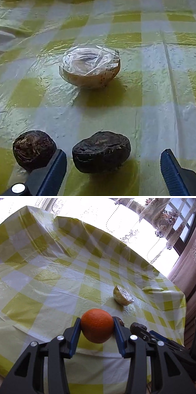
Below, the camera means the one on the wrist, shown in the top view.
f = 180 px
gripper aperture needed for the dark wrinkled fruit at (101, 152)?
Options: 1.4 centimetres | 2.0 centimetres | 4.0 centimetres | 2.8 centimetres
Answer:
4.0 centimetres
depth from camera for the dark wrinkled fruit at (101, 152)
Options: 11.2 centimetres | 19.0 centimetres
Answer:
11.2 centimetres
